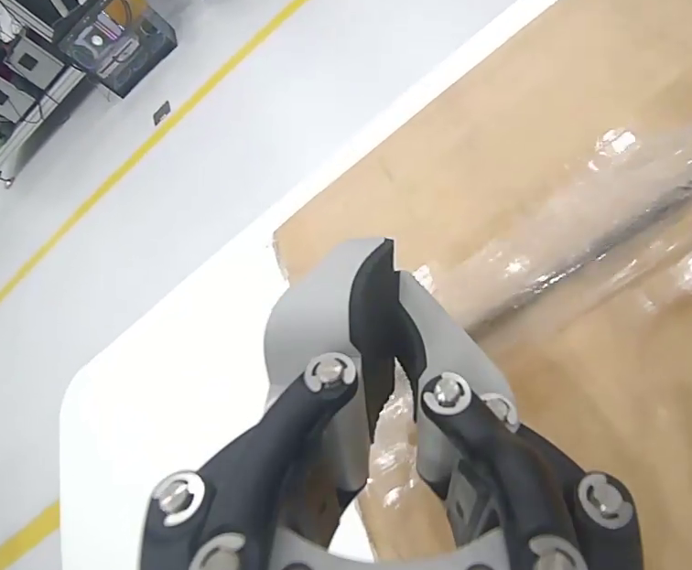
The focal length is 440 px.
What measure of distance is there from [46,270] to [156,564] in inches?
104.74

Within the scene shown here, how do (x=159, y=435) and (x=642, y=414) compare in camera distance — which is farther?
(x=159, y=435)

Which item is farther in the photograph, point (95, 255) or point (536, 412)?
point (95, 255)

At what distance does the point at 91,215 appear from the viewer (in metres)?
2.242

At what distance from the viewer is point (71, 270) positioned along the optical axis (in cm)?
213.5

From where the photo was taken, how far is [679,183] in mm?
137

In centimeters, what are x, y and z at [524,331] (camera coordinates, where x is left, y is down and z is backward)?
(-6.3, 1.7, -15.0)

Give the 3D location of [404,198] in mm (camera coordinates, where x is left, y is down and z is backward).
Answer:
(-28, -41, -207)

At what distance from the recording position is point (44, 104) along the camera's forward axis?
2.867m

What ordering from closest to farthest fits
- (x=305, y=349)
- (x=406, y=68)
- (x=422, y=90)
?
1. (x=305, y=349)
2. (x=422, y=90)
3. (x=406, y=68)

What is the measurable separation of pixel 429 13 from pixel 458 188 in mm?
1585

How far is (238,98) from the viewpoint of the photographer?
75.43 inches

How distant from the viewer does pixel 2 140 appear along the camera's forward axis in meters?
2.978

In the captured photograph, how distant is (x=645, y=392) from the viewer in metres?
0.124

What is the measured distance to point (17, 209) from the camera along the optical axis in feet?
9.378

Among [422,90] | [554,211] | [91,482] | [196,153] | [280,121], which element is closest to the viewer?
[554,211]

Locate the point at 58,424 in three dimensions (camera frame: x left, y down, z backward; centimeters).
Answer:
(109.5, 52.9, -173.5)

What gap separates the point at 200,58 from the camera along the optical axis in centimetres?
227.2

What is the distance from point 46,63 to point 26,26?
21.6 centimetres

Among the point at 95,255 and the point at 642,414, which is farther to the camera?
the point at 95,255

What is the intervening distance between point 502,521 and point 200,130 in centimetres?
214.4

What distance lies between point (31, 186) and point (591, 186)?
137.34 inches

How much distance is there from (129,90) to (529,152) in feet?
9.691
